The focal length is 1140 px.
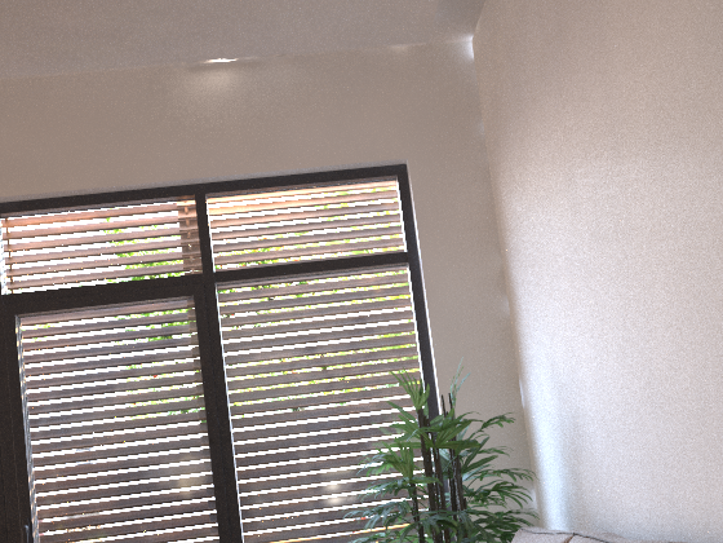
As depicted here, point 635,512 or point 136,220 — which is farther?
point 136,220

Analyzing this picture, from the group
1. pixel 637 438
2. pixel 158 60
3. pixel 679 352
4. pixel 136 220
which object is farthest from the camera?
pixel 136 220

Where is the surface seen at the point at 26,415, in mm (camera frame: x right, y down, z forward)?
(-1750, 758, 6092)

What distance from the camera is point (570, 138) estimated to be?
4494mm

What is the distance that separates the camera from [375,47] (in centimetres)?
638

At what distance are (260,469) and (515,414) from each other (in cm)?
139

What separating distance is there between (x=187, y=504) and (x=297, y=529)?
0.59 metres

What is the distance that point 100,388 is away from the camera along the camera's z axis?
614cm

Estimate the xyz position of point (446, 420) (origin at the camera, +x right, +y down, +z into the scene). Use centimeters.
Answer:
(38, 68, 515)

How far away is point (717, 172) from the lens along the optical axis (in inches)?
118

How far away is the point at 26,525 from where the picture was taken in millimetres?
5890

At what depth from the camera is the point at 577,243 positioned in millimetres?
4534

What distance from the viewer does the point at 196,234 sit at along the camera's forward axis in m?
6.33

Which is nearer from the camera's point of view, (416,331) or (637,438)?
(637,438)

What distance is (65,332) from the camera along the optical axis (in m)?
6.20

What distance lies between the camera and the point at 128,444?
6092 mm

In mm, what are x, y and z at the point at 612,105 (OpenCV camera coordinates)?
(856, -565, 3883)

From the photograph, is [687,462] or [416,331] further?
[416,331]

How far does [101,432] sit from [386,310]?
165 cm

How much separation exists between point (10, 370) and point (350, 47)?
2433 millimetres

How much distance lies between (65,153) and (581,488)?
128 inches

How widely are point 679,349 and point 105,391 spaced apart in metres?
3.59

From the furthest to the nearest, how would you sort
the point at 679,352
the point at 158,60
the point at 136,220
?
the point at 136,220 > the point at 158,60 > the point at 679,352
